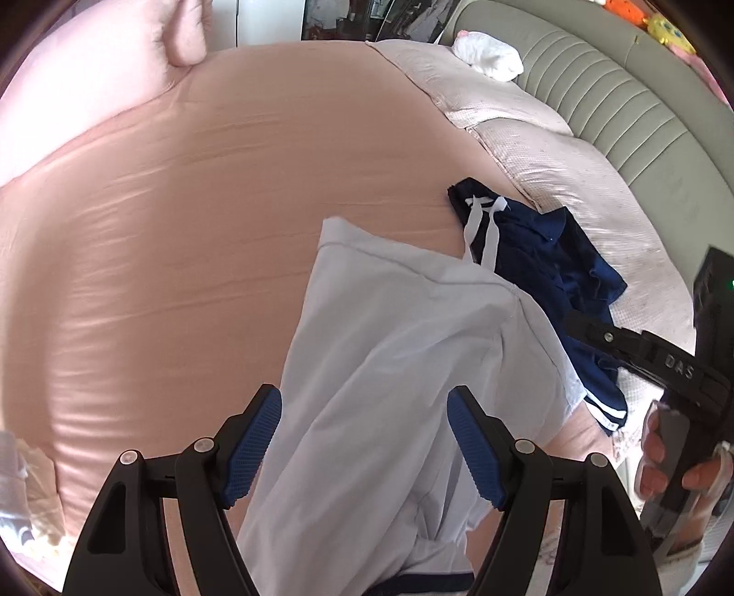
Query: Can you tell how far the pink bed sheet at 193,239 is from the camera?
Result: 0.262 m
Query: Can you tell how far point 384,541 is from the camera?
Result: 0.168 m
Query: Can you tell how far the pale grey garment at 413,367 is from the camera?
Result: 0.230 m
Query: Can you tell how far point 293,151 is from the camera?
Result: 0.344 m
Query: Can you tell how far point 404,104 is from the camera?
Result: 0.476 m
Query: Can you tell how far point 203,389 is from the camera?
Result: 0.204 m
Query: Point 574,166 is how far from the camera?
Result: 0.413 m
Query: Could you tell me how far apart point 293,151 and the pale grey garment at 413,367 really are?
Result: 0.328 m
